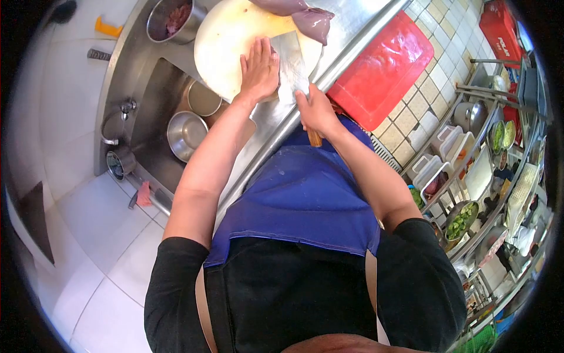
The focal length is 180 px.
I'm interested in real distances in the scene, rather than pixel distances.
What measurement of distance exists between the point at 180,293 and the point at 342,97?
0.839m

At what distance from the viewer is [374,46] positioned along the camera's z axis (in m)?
0.616

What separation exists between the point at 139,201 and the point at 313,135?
32.71 inches

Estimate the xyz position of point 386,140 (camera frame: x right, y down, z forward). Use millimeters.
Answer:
(862, -221, 1313)

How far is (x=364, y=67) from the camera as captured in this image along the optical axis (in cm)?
66.5

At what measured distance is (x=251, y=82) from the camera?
391 millimetres

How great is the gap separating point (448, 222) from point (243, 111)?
141.1 centimetres

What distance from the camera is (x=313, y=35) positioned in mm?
371

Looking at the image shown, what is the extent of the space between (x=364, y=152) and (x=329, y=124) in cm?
9.1

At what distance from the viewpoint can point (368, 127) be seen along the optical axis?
78.1 centimetres

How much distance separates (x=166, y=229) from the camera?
0.775 feet

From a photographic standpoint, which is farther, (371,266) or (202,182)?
(202,182)

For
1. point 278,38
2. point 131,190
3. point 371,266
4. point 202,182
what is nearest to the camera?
point 371,266

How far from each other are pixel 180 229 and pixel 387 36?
1.022 meters

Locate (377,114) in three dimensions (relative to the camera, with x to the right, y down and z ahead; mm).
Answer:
(453, -251, 755)

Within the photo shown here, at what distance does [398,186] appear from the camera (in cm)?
30.6

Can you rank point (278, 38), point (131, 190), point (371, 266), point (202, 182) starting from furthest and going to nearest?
point (131, 190)
point (278, 38)
point (202, 182)
point (371, 266)

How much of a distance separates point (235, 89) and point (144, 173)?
0.688 m

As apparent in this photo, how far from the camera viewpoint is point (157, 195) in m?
0.735

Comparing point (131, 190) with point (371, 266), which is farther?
point (131, 190)

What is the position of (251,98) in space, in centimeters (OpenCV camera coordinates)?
(-6.9, -15.0, 37.5)

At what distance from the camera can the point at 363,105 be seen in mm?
747

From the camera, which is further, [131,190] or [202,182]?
[131,190]
